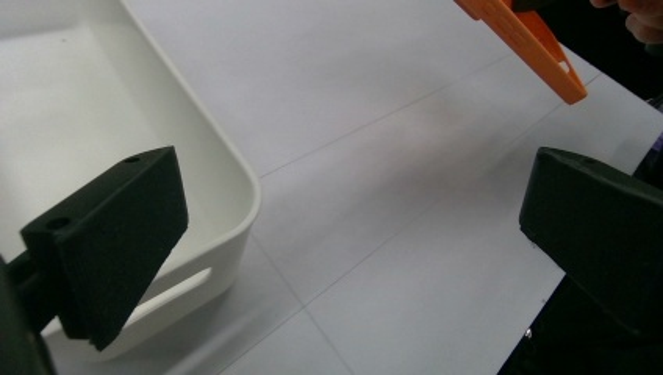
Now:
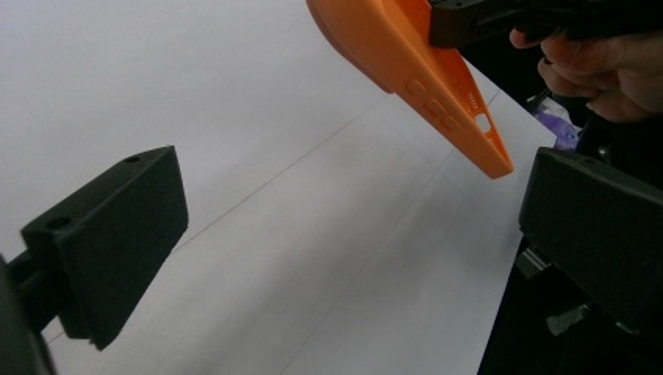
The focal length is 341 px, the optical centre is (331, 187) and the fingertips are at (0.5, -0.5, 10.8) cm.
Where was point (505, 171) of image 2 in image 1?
[580, 96]
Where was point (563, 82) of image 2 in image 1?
[650, 30]
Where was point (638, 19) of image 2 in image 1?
out of view
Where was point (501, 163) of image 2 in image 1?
[574, 88]
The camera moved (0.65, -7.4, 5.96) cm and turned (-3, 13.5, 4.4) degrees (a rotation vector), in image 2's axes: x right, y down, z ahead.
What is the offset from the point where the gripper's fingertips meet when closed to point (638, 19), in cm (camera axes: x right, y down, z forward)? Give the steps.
Same point in image 1: out of view, so can't triangulate
Depth by eye ~ 15.6 cm
Right of the camera ~ 14.2 cm
Down from the camera ~ -7.8 cm
Offset = (right, down, depth) - fingertips = (14.2, -7.8, 15.6) - (0.5, -0.5, 10.8) = (13.7, -7.3, 4.8) cm
Between the fingers? no
